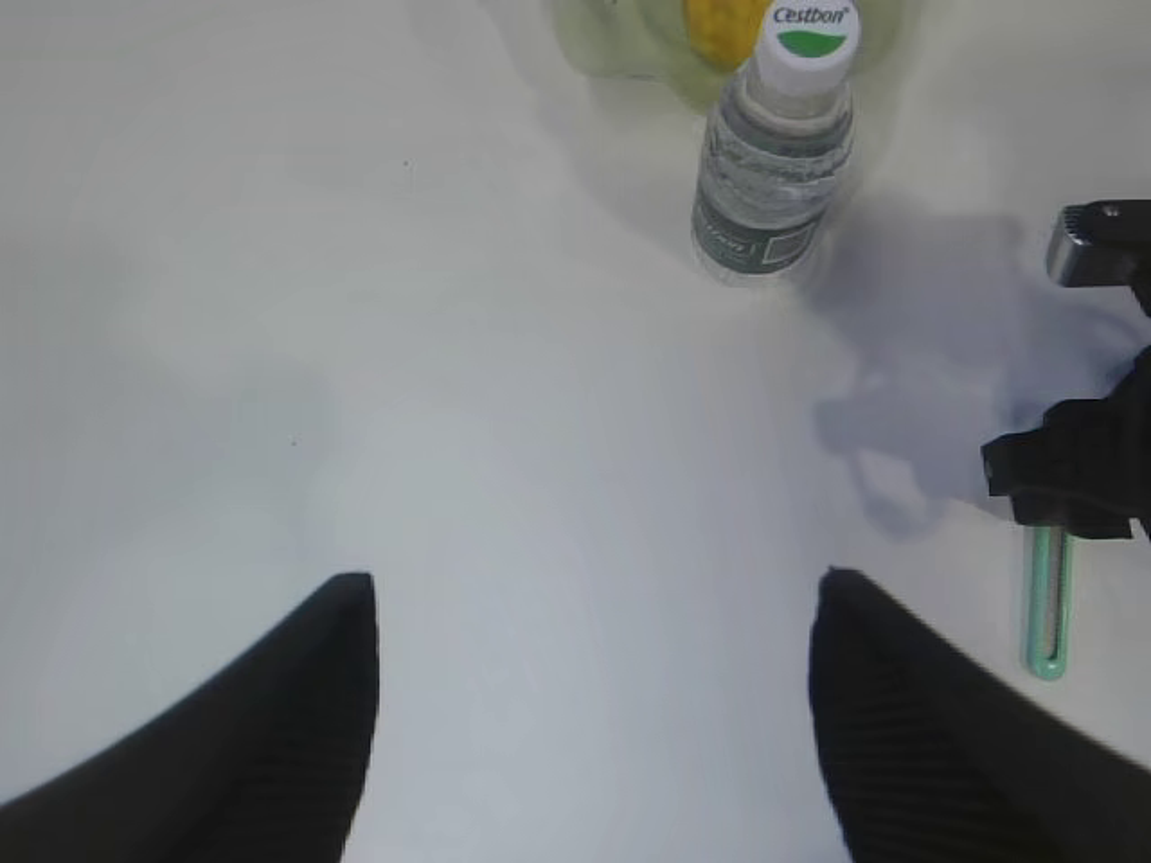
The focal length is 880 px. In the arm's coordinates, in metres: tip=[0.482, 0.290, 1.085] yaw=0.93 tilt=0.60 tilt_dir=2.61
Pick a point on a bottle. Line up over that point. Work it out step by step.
Bottle: pixel (774, 153)
Going straight down, the gripper lands at: (630, 617)
Error right in the picture ~ 0.056 m
Error up in the picture ~ 0.170 m
Picture right, in the arm's axes = (cos(yaw), sin(yaw)) = (cos(0.93), sin(0.93)) = (0.598, 0.802)
Picture up, in the arm's axes = (-sin(yaw), cos(yaw)) = (-0.802, 0.598)
Move = error right * picture right + error up * picture up = 0.056 * (0.598, 0.802) + 0.170 * (-0.802, 0.598) = (-0.103, 0.147) m
New position = tip + move = (0.482, 0.290) + (-0.103, 0.147) = (0.379, 0.437) m
Distance to move = sqrt((-0.103)**2 + 0.147**2) = 0.179 m
Already lined up (within 0.02 m)? 0.179 >= 0.02, so no
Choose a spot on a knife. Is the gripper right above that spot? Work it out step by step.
Knife: pixel (1047, 603)
Going straight down, the gripper lands at: (630, 617)
Error right in the picture ~ 0.191 m
Error up in the picture ~ 0.009 m
Picture right, in the arm's axes = (cos(yaw), sin(yaw)) = (cos(0.93), sin(0.93)) = (0.598, 0.802)
Picture up, in the arm's axes = (-sin(yaw), cos(yaw)) = (-0.802, 0.598)
Move = error right * picture right + error up * picture up = 0.191 * (0.598, 0.802) + 0.009 * (-0.802, 0.598) = (0.107, 0.159) m
New position = tip + move = (0.482, 0.290) + (0.107, 0.159) = (0.589, 0.449) m
Distance to move = sqrt(0.107**2 + 0.159**2) = 0.192 m
Lined up (within 0.02 m)? 0.192 >= 0.02, so no
